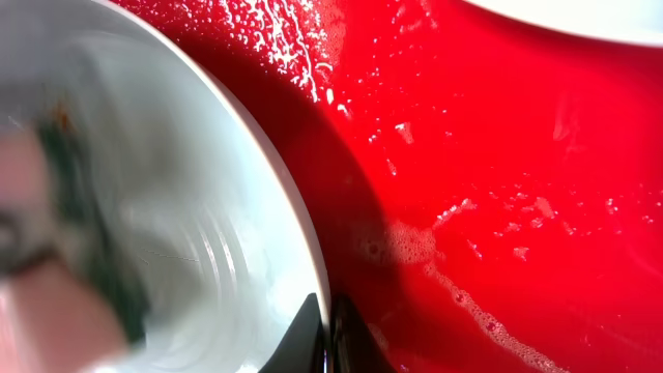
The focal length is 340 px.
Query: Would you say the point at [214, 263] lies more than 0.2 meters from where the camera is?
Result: No.
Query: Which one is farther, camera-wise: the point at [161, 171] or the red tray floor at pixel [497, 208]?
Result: The point at [161, 171].
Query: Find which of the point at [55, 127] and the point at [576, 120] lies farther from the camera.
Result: The point at [55, 127].
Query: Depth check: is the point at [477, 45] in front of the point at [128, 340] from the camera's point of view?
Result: Yes.
